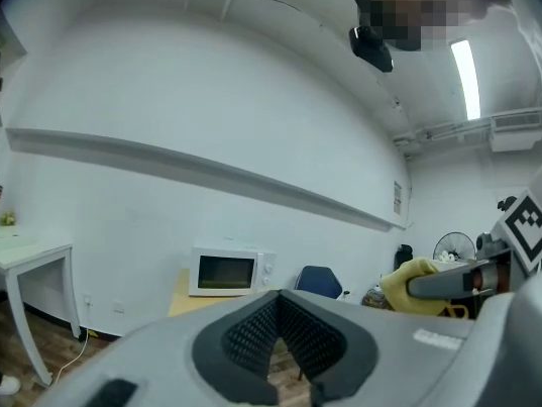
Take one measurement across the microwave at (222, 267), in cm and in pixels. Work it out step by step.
Actual span ≈ 40.7 cm
Endpoints: (189, 267), (274, 267)
Span in pixels = 274 − 189 = 85 px
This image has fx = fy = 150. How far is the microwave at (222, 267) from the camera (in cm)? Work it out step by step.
Depth = focal length × actual span ÷ span in pixels = 150 × 40.7 ÷ 85 = 71.8 cm
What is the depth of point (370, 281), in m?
2.133
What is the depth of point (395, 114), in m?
1.667
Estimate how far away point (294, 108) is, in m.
1.218
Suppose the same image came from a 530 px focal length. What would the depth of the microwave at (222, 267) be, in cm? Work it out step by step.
Depth = focal length × actual span ÷ span in pixels = 530 × 40.7 ÷ 85 = 253.8 cm
